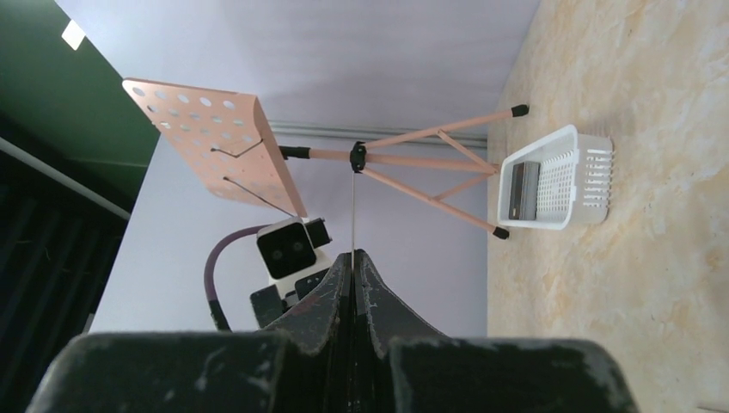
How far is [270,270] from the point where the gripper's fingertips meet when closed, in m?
0.17

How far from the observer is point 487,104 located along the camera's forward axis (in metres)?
0.88

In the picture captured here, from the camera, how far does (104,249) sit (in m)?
2.62

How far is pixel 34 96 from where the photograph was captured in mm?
1672

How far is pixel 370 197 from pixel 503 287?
405 mm

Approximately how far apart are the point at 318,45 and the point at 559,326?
67.5 centimetres

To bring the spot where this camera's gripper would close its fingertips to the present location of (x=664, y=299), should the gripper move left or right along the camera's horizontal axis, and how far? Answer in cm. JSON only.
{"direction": "right", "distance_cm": 22.8}

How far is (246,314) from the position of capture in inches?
33.75

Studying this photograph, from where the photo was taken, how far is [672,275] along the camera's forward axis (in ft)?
0.88

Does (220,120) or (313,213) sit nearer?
(220,120)

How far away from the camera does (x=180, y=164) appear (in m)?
1.02

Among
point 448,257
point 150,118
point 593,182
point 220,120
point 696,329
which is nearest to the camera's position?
point 696,329

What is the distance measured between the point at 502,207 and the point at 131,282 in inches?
34.17

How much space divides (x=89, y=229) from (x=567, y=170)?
10.092ft

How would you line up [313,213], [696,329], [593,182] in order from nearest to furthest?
1. [696,329]
2. [593,182]
3. [313,213]

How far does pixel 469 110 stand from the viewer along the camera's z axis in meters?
0.91

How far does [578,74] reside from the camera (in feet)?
1.47

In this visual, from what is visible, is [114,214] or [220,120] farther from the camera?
[114,214]

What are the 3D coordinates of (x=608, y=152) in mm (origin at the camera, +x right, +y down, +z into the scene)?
(236, -55, 357)

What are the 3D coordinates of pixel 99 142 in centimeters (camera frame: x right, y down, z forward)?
(-143.3, -36.0, 198.5)

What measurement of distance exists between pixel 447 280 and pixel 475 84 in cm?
44.8

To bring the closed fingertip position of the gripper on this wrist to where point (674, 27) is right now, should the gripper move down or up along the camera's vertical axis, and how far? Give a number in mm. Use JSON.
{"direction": "up", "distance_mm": 163}

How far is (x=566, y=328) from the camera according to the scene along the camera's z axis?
0.42m

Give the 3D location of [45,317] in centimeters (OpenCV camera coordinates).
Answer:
(-201.4, 68.0, 232.0)

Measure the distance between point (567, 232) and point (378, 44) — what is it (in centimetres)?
52.3

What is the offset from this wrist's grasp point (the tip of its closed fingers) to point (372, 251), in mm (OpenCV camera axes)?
(23, 82, 755)

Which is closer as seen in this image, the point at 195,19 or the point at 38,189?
the point at 195,19
